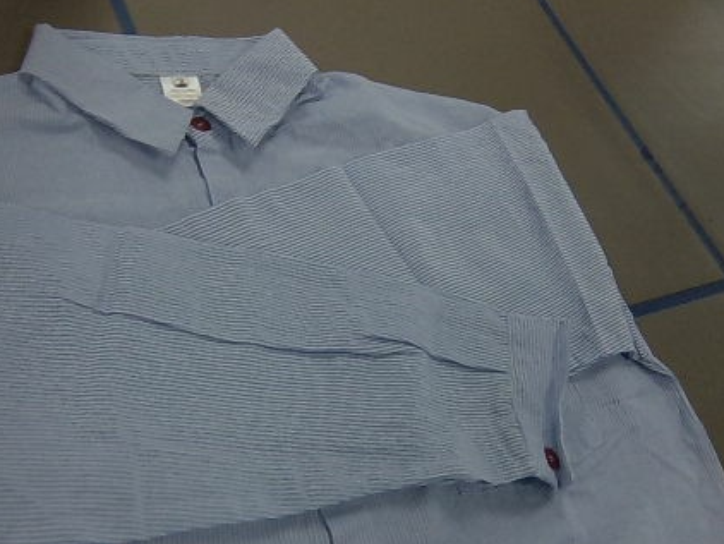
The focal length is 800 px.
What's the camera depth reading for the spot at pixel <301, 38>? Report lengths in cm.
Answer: 60.2
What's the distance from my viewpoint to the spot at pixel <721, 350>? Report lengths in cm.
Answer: 58.5
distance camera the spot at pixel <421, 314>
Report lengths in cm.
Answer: 49.5
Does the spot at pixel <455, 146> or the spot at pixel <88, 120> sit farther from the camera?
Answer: spot at pixel <455, 146>
